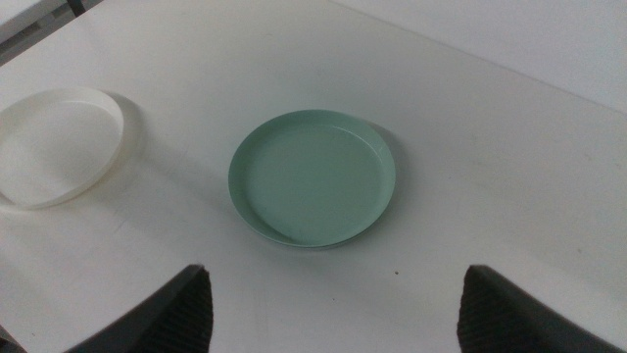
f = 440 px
end effector lateral offset to the green bowl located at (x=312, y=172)	Left 8 mm
forward reach from the jaw tips to the green bowl	383 mm
